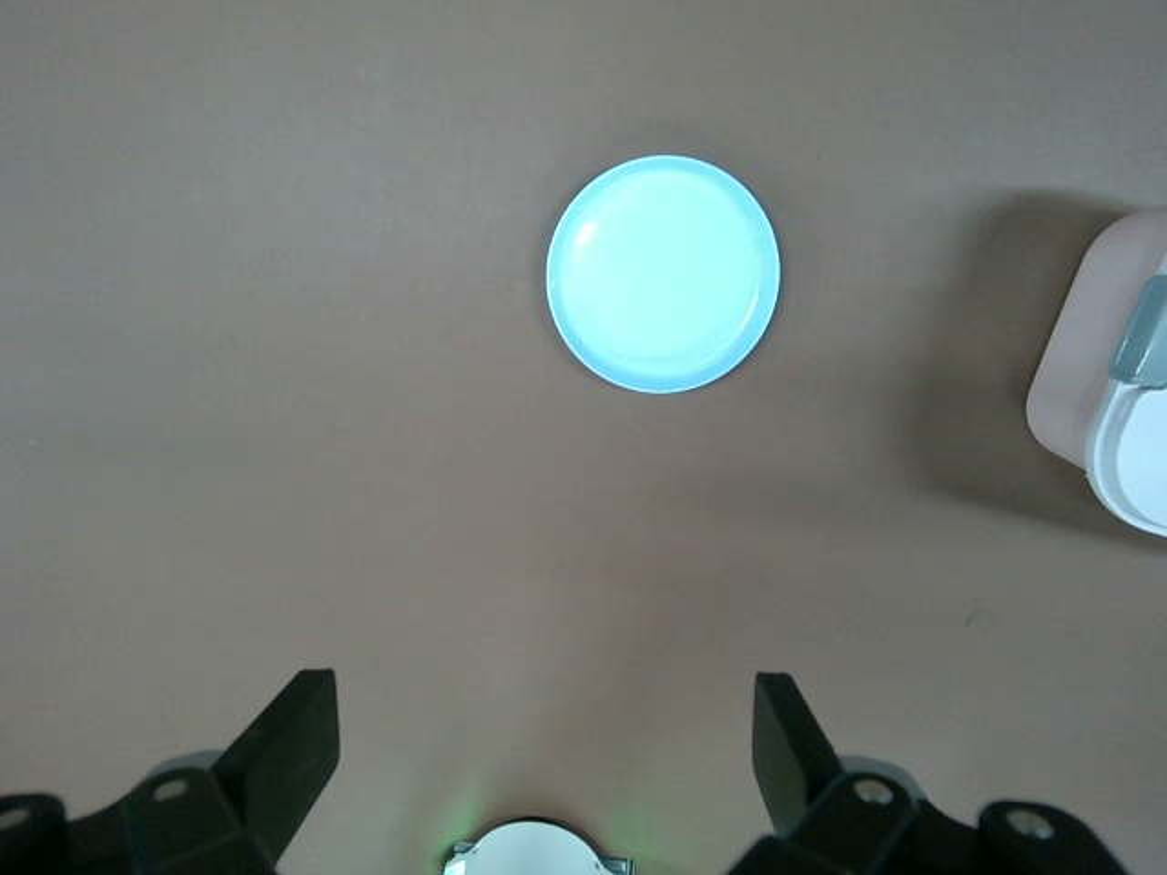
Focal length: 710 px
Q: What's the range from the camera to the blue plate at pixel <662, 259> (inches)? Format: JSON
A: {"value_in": 22.6}
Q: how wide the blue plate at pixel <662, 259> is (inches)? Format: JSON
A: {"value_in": 7.3}
